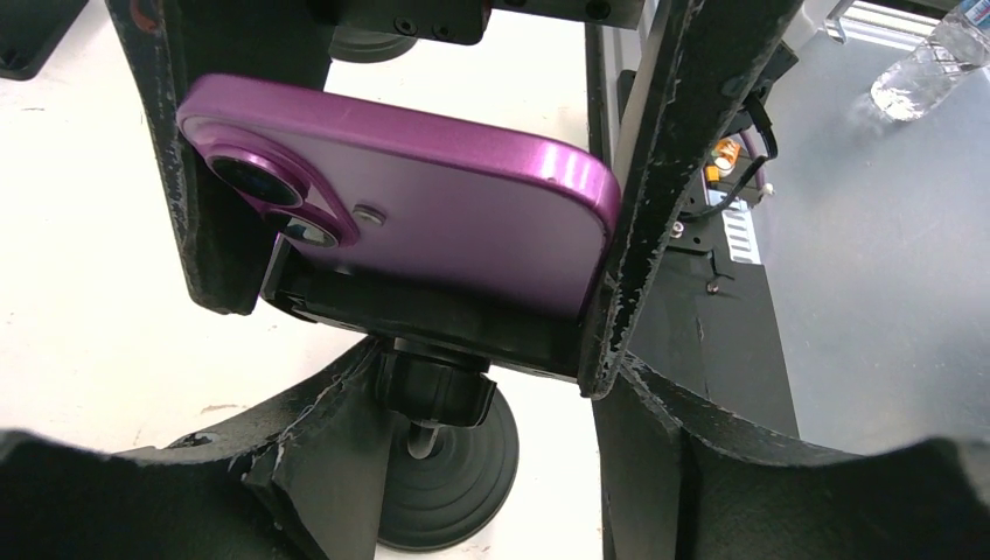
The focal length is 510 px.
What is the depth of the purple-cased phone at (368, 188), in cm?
7.9
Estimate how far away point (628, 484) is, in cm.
10.0
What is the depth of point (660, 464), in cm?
7.9
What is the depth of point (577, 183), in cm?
6.8
